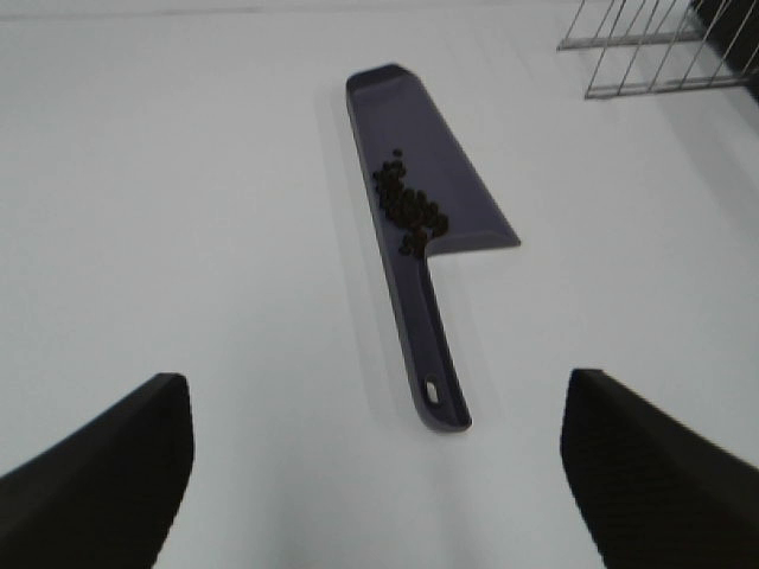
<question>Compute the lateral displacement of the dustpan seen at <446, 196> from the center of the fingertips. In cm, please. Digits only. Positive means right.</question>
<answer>6.5</answer>
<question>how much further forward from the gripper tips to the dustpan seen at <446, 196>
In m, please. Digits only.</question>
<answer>0.383</answer>
